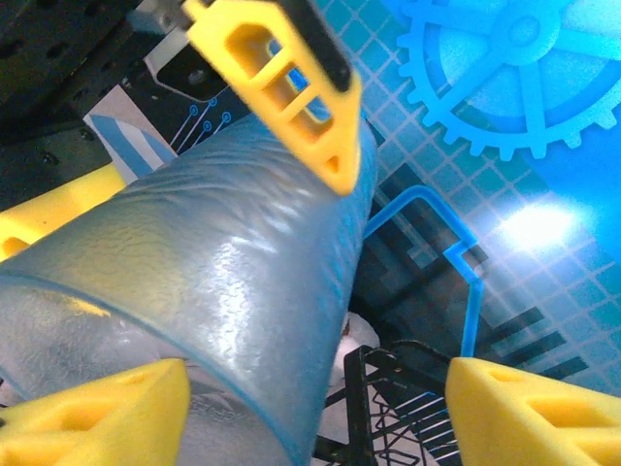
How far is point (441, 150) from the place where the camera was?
0.505 meters

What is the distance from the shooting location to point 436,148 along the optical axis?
50.6 centimetres

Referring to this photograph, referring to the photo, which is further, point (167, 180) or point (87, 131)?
point (87, 131)

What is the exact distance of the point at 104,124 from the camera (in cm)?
55.0

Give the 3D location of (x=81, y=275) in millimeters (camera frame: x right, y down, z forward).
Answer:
(-40, 7, 65)

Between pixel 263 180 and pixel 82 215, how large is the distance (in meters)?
0.043

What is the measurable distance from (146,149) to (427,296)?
48.4 centimetres

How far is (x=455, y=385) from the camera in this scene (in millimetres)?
89

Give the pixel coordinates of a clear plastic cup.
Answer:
(213, 261)

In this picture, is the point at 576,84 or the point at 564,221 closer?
the point at 576,84

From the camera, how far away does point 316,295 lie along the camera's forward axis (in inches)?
3.57

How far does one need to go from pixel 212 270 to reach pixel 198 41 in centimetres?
5.0

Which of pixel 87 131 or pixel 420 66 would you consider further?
pixel 420 66

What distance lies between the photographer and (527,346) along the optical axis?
0.529 m

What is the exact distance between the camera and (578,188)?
451 mm

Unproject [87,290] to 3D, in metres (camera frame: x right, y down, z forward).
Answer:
(-0.037, 0.009, 0.063)

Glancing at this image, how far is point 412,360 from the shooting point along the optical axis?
1.994 feet

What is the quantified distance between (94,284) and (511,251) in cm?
53.4
